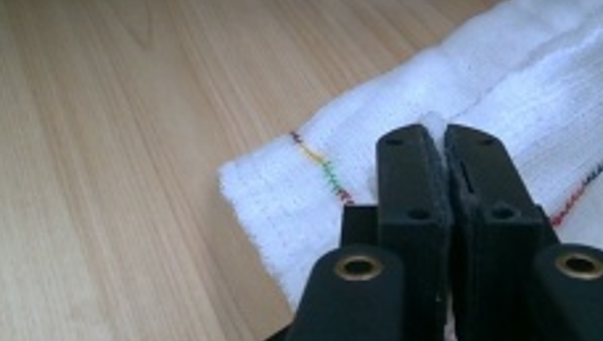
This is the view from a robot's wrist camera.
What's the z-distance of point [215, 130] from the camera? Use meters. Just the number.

0.21

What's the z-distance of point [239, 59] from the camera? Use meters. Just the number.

0.22

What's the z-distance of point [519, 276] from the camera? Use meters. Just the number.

0.07

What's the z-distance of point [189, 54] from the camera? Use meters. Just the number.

0.22

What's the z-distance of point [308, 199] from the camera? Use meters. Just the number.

0.18

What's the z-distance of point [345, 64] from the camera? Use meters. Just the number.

0.22

